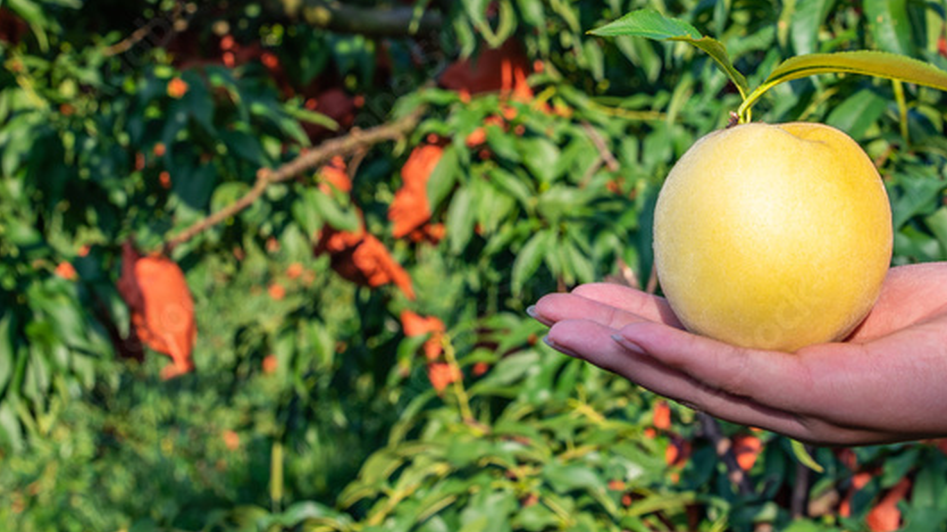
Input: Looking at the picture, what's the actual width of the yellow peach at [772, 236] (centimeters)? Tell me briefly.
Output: Just about 8.5 centimeters.
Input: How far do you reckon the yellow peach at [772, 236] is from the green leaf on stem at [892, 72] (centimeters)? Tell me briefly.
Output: Roughly 7.9 centimeters.
